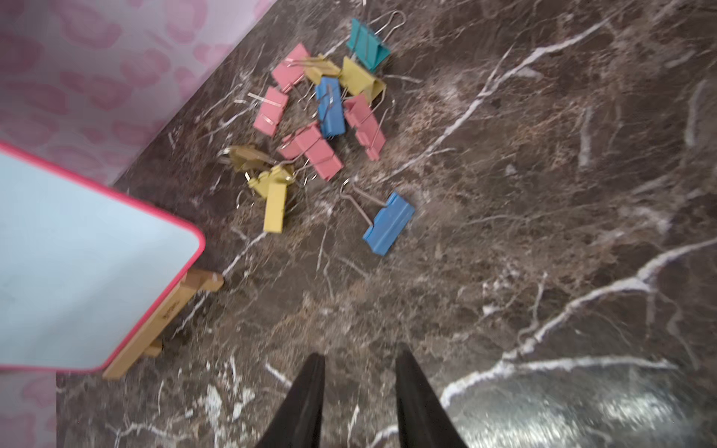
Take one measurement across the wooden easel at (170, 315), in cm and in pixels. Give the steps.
Physical size ≈ 19.0 cm
Edge pixels: (112, 379), (211, 271)
Size in the image = sqrt((211 - 112)^2 + (379 - 271)^2) = 147 px
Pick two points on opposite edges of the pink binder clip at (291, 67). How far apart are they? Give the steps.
Physical size ≈ 3.4 cm
Edge pixels: (283, 59), (303, 78)
Size in the image = sqrt((303 - 283)^2 + (78 - 59)^2) = 28 px
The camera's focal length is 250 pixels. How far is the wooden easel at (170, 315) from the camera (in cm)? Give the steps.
Depth = focal length * physical size / size in the image = 250 * 19.0 / 147 = 32.3 cm
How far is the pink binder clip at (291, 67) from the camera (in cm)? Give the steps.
Depth = focal length * physical size / size in the image = 250 * 3.4 / 28 = 30.4 cm
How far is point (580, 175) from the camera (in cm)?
18.2
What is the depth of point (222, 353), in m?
0.320
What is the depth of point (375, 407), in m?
0.227
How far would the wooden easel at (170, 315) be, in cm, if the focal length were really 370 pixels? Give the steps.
Depth = focal length * physical size / size in the image = 370 * 19.0 / 147 = 47.8 cm
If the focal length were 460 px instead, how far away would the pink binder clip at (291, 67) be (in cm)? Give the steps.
Depth = focal length * physical size / size in the image = 460 * 3.4 / 28 = 55.9 cm
